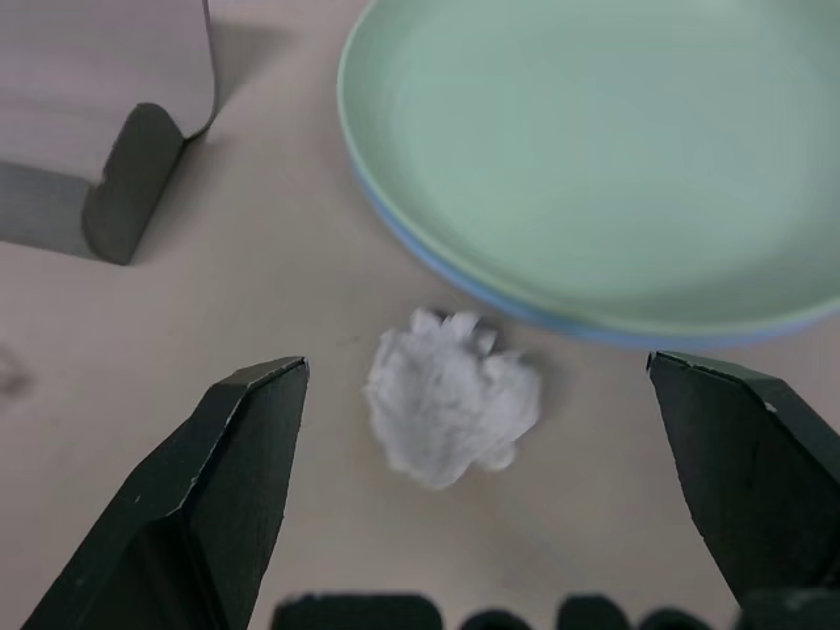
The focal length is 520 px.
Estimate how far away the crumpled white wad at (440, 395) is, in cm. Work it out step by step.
Real size ≈ 4.9 cm
Edges: (374, 355), (518, 442)
Size in the image = √((518 - 374)² + (442 - 355)²) = 168 px
Depth = focal length · real size / size in the image = 520 · 4.9 / 168 = 15.2 cm
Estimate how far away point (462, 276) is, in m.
0.15
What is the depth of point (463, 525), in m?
0.14
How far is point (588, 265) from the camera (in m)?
0.17
